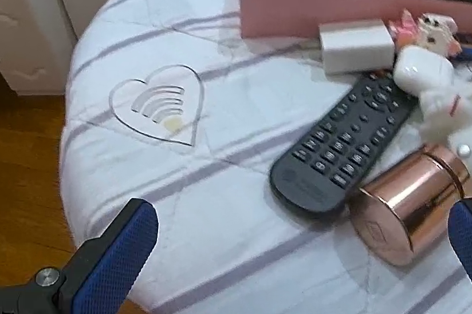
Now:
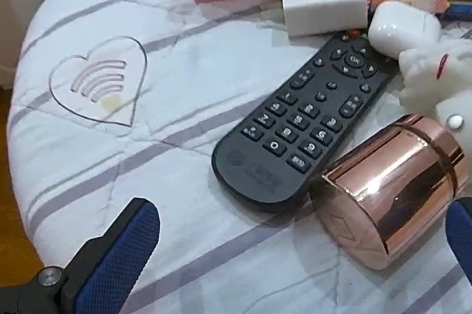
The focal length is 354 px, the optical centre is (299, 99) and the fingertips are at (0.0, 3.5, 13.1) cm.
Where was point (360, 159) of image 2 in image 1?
[390, 178]
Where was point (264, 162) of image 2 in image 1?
[312, 179]
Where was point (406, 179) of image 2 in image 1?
[426, 195]
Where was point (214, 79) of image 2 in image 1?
[264, 108]
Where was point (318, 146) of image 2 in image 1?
[354, 167]
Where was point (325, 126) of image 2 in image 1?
[360, 151]
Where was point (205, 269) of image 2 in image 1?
[262, 265]
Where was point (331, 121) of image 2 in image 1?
[364, 147]
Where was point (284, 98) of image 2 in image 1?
[326, 127]
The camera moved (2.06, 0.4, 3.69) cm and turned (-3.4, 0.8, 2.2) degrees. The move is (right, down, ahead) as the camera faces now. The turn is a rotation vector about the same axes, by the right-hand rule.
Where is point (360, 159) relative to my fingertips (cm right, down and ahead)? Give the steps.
Same point in image 1: (390, 178)
Lens distortion: too large to triangulate
Depth by eye ≈ 13.0 cm
Right of the camera = (x − centre x) × depth ÷ focal length = (360 − 299) × 13.0 ÷ 354 = 2.2 cm
Down from the camera = (y − centre y) × depth ÷ focal length = (159 − 99) × 13.0 ÷ 354 = 2.2 cm
From the fingertips = (right, down, depth) − fingertips = (2.2, 2.2, 13.0) − (0.0, 3.5, 13.1) = (2.2, -1.3, -0.1) cm
Is that point where the fingertips would close? maybe
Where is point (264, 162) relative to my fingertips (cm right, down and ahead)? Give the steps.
Same point in image 1: (312, 179)
Lens distortion: small
With the camera's turn undone = (312, 179) rotated by (3.4, -0.8, -2.2) degrees = (310, 157)
Disparity in x = 310 − 264 = 46 px
Pixels from centre = 310 − 299 = 11 px
Depth = (focal length × move right − pixels from centre × move ahead) ÷ disparity = (354 × 2.06 − 11 × 3.69) ÷ 46 = (729.24 − 40.59) ÷ 46 = 688.65 ÷ 46 = 15.0 cm
Right of the camera = (x − centre x) × depth ÷ focal length = (264 − 299) × 15.0 ÷ 354 = -1.5 cm
Down from the camera = (y − centre y) × depth ÷ focal length = (162 − 99) × 15.0 ÷ 354 = 2.7 cm
From the fingertips = (right, down, depth) − fingertips = (-1.5, 2.7, 15.0) − (0.0, 3.5, 13.1) = (-1.5, -0.8, 1.9) cm
Is that point where the fingertips would close? no
